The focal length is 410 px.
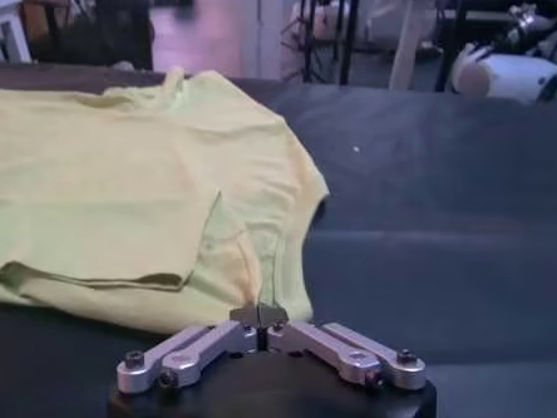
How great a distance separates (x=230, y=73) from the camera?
288.9 centimetres

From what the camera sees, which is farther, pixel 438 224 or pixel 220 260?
pixel 438 224

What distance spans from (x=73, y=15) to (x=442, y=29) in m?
2.858

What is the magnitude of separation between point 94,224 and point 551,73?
9.026ft

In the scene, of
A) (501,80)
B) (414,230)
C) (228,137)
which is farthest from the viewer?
(501,80)

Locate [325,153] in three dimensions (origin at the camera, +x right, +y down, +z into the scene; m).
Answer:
(0.045, -0.055, 0.418)

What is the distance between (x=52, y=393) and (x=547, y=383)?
263 millimetres

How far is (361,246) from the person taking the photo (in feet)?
1.018

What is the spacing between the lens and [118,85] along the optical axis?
1.766 ft

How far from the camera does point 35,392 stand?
0.667 feet

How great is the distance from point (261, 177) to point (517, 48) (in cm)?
204.9

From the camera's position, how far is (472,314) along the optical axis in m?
0.267

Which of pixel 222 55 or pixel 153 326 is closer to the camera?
pixel 153 326

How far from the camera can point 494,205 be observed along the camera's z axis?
1.189 ft

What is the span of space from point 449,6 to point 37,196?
12.412 ft

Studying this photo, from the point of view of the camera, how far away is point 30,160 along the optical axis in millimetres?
376

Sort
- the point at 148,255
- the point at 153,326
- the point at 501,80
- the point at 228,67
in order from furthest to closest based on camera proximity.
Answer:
1. the point at 228,67
2. the point at 501,80
3. the point at 148,255
4. the point at 153,326

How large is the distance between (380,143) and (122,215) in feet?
0.887

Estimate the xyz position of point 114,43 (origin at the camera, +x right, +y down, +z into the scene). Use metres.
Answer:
(-0.730, -0.736, 1.772)

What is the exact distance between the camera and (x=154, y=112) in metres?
0.466

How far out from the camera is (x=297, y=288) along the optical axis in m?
0.267

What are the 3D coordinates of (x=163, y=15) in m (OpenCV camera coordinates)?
(-1.172, -1.961, 4.103)
